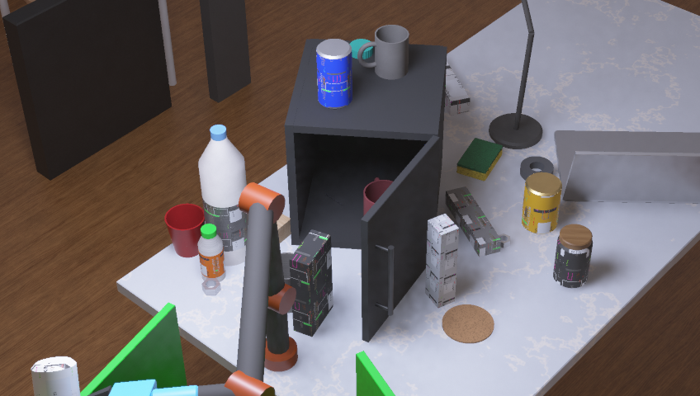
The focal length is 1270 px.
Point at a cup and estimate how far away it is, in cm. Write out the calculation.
Pixel: (185, 228)
Opposite edges: (184, 204), (184, 256)
Span in the image = 256 - 204 = 52 px
True span: about 10.6 cm
Distance = focal length * true span / span in the image = 1270 * 10.6 / 52 = 258.9 cm
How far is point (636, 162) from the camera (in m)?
2.504
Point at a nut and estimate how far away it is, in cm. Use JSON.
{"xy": [211, 289], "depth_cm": 246.9}
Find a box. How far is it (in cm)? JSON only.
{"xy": [473, 221], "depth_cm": 258.2}
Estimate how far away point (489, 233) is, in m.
2.553
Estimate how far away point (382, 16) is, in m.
4.420
